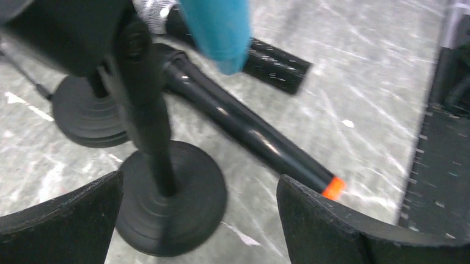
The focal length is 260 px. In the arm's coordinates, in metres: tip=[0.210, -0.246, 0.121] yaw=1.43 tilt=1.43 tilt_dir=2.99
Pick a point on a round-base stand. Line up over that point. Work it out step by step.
Round-base stand: pixel (164, 225)
Spot straight below the gripper: (200, 222)
Error right in the picture ≈ -0.030 m
Error up in the picture ≈ -0.003 m
Picture right, in the arm's axes = (cos(yaw), sin(yaw)) = (cos(1.43), sin(1.43)) = (0.140, 0.990)
Picture up, in the arm's axes = (-sin(yaw), cos(yaw)) = (-0.990, 0.140)
Move = error right × picture right + error up × picture up = -0.030 × (0.140, 0.990) + (-0.003) × (-0.990, 0.140) = (-0.001, -0.030) m
Goal = tip + move = (0.210, -0.246) + (-0.001, -0.030) = (0.209, -0.276) m
Length of the move = √((-0.001)² + (-0.030)²) = 0.030 m
Lined up to begin with (within 0.02 m)? 0.030 ≥ 0.02, so no
